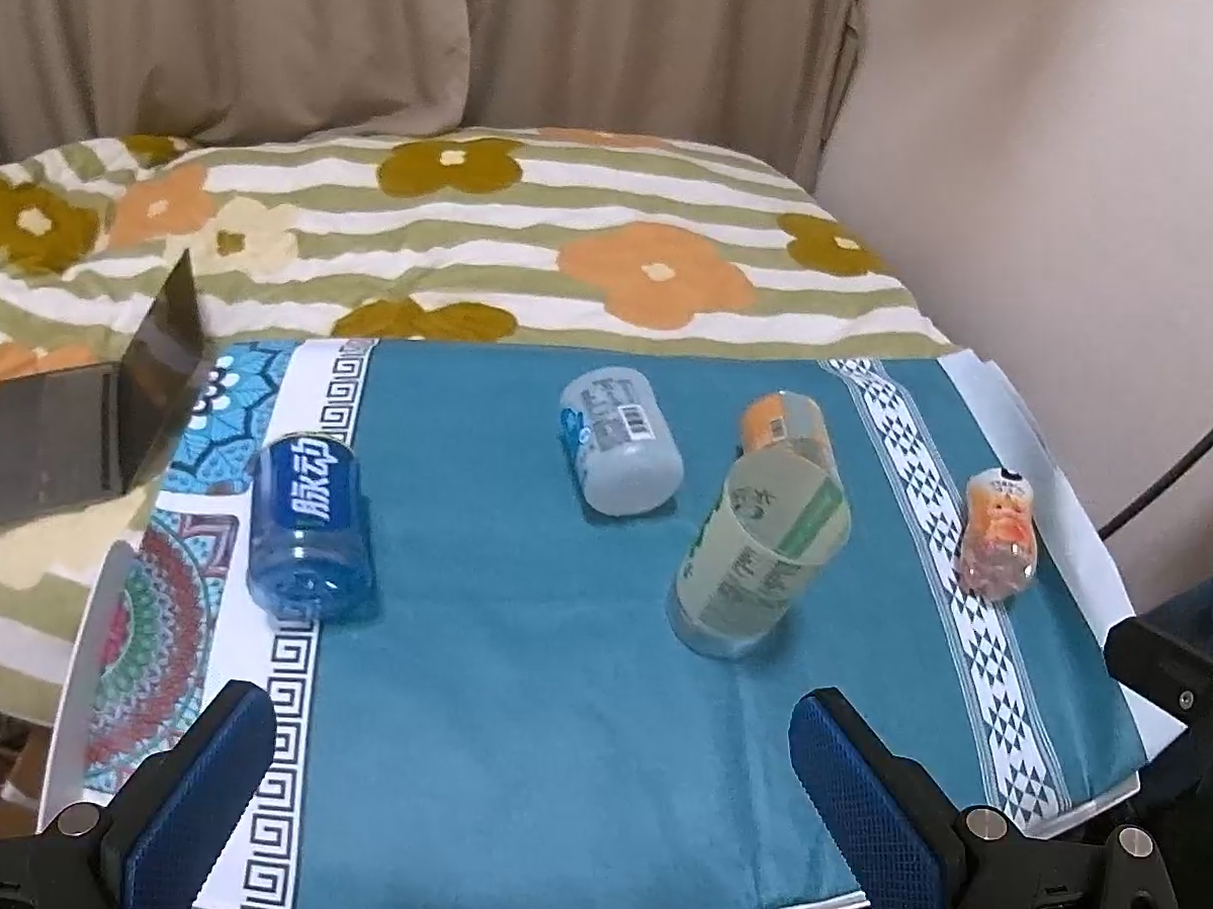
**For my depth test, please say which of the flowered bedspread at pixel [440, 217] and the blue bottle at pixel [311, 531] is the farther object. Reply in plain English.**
I think the flowered bedspread.

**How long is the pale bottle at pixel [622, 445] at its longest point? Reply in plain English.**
My estimate is 0.093 m.

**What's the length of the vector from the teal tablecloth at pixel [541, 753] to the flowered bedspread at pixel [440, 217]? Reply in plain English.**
Best guess: 0.870 m.

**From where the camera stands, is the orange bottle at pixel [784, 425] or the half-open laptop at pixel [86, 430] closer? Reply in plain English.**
The orange bottle, by the look of it.

